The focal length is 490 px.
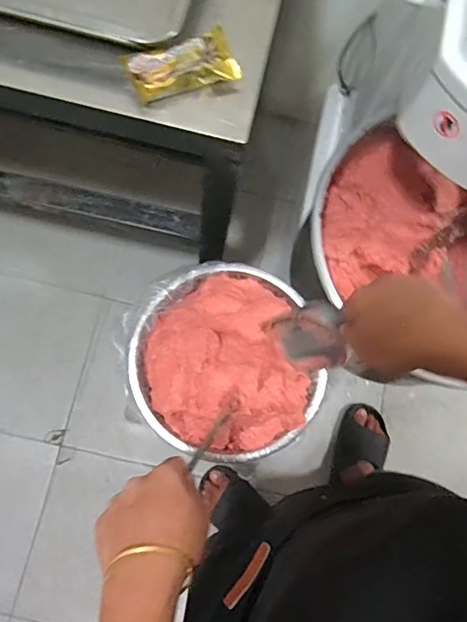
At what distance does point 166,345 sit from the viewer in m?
0.70

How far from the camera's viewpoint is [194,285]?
0.74 metres

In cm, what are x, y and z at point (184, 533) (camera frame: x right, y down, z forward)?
(-4.1, 18.4, 40.4)

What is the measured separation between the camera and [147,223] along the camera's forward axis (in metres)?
0.91

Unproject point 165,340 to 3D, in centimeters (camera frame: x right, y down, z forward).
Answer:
(-9.7, 4.3, 70.0)

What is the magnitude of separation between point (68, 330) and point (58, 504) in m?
0.43

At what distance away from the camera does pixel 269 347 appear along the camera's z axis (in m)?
0.66

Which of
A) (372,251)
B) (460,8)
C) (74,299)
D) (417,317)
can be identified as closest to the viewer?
(417,317)

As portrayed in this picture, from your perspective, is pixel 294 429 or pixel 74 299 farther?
pixel 74 299

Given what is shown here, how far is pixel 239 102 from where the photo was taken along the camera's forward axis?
1.868 ft

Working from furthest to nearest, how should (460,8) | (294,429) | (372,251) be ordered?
(372,251)
(294,429)
(460,8)

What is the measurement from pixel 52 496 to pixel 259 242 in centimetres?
84.1

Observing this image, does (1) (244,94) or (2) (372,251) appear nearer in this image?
(1) (244,94)

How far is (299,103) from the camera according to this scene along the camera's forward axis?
133.1 cm

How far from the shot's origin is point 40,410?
4.090ft

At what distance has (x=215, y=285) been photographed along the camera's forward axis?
748 millimetres

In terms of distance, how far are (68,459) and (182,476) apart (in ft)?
2.86

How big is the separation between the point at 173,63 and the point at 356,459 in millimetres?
1016

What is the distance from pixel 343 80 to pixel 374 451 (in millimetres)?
895

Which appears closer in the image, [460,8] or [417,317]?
[417,317]

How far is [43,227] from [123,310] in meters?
0.34

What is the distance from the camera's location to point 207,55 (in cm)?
55.1

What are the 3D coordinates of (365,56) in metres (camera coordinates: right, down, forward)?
(0.284, -0.547, 1.048)
